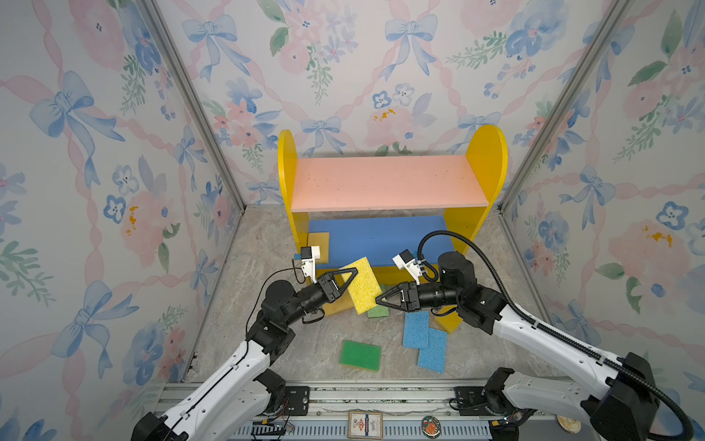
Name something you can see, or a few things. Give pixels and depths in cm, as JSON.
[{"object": "dark green sponge", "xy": [362, 355], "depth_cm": 82.1}, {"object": "square printed card", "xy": [362, 425], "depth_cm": 70.4}, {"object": "aluminium rail base", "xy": [412, 409], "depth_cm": 74.5}, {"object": "round dark badge", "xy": [431, 427], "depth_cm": 71.2}]
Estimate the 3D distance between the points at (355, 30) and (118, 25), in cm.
56.7
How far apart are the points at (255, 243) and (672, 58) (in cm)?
128.3
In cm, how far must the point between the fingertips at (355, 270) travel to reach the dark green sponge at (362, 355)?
30.4
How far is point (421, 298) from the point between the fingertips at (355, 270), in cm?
17.3
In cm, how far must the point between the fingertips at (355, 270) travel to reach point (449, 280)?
22.7
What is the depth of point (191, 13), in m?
0.729
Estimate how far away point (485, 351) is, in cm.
84.4
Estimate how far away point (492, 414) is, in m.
0.731
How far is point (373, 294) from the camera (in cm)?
66.7
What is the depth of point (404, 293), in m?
0.618
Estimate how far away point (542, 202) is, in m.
1.023
